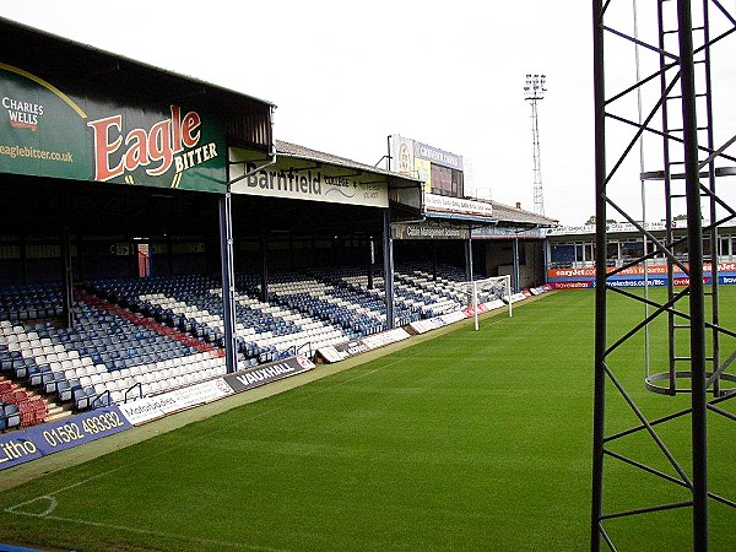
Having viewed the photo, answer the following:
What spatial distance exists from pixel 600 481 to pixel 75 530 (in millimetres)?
7387

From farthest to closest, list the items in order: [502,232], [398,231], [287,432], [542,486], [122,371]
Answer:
[502,232]
[398,231]
[122,371]
[287,432]
[542,486]

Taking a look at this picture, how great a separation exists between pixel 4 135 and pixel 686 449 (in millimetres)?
14162

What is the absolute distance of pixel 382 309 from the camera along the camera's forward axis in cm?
3706

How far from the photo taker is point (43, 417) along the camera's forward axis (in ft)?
52.4

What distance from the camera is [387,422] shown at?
15.7 m

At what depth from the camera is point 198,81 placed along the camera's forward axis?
54.4 feet

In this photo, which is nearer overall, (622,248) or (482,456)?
(482,456)

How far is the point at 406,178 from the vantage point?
94.1 feet

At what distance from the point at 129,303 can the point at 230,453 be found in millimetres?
12777

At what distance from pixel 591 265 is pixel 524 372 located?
4306cm

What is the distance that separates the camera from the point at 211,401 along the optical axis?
18922 millimetres

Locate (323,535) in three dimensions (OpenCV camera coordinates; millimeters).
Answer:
(-605, 3507, 9328)

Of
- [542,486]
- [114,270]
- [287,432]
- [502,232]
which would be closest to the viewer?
[542,486]

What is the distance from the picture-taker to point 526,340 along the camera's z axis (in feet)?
96.2

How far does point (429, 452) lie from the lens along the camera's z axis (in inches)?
518

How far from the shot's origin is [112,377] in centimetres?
1859

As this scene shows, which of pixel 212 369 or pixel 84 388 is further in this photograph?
pixel 212 369

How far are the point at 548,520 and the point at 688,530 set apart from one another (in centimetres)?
175

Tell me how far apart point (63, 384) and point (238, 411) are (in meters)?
4.36

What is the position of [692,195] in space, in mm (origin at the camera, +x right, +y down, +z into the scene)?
(2512, -622, 5344)

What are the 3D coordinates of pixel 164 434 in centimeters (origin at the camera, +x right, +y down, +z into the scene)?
(-453, 354, 1539)

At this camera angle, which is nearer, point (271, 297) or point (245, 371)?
point (245, 371)
